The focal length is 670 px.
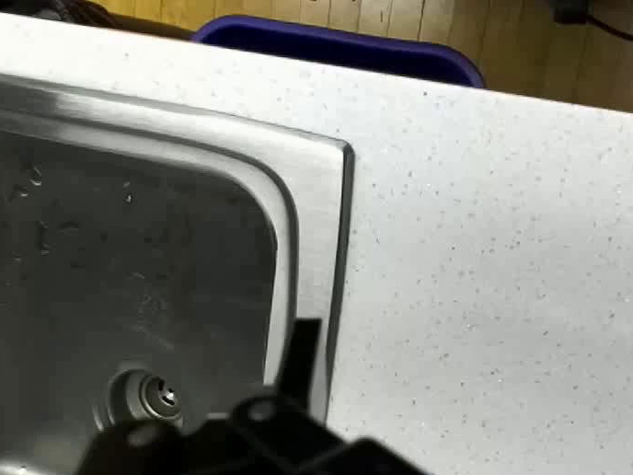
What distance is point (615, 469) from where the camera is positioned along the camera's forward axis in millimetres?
407

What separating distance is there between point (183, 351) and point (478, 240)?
349 mm

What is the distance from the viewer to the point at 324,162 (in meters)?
0.426

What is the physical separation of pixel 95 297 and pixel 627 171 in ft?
1.638

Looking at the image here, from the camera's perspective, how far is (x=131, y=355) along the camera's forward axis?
2.215 feet

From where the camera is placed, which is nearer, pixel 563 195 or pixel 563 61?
pixel 563 195

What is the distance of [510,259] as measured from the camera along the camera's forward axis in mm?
404

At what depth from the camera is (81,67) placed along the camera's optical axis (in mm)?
483

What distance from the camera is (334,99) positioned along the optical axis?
42.4 cm

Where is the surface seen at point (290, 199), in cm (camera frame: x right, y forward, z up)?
(-1.6, 44.0, 2.4)

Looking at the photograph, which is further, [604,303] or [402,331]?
[402,331]

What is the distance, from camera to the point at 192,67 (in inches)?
17.89

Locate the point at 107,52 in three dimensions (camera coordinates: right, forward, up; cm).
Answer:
(-13.8, 47.3, 12.3)

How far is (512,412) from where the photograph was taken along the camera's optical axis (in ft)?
1.389

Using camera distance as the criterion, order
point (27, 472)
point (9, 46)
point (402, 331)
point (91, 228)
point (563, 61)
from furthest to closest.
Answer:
point (563, 61), point (27, 472), point (91, 228), point (9, 46), point (402, 331)

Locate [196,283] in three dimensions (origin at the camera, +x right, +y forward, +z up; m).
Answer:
(-0.109, 0.630, -0.043)

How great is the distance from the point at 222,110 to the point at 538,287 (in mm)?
232

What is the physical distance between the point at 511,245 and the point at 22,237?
48.4cm

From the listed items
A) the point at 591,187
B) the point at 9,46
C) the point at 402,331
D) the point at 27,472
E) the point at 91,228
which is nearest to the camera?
the point at 591,187

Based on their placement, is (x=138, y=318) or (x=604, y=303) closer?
(x=604, y=303)

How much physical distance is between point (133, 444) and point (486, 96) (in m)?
0.333

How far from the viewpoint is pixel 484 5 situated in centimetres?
123.4

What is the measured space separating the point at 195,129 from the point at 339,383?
19.5 centimetres
